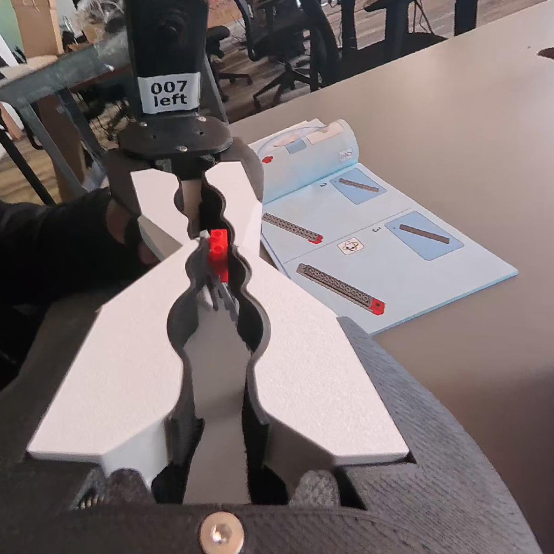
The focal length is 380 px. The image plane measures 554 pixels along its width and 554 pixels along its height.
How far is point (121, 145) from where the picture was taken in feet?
0.730

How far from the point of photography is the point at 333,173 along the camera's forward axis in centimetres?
39.9

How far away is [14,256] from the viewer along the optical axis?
1.101 ft

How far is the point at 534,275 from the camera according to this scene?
0.829 feet

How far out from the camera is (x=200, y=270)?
127 millimetres

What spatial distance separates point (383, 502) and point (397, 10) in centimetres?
127.9

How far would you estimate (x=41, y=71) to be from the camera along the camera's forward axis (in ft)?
4.997

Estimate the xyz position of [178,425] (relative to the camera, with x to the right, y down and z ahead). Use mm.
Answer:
(-19, 28, 68)

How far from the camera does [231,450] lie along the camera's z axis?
0.210m

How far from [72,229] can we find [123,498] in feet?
1.092

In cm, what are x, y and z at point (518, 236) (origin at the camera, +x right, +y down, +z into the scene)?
(15.5, -2.7, 28.0)

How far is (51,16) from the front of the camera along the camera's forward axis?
2026 millimetres

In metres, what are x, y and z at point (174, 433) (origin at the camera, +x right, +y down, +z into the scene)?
(-0.020, 0.029, 0.068)

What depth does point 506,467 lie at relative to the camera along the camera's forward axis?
0.181 m
